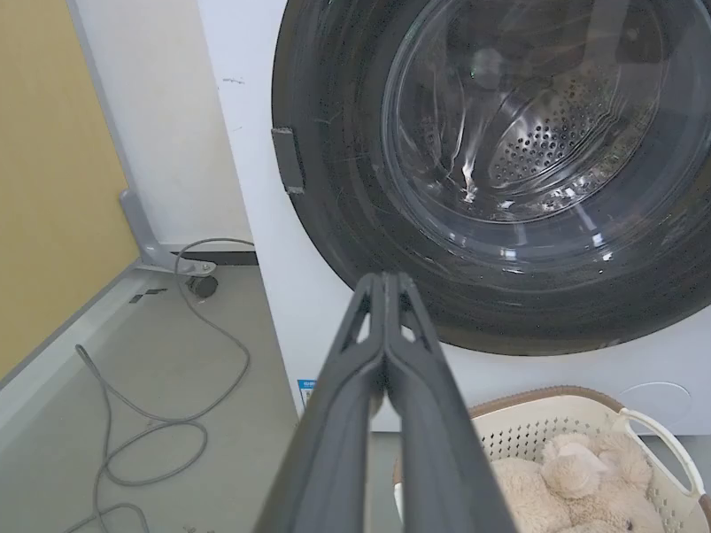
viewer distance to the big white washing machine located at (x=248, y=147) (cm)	43.7
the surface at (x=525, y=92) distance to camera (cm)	41.8
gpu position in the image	not found
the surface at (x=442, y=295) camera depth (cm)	47.7
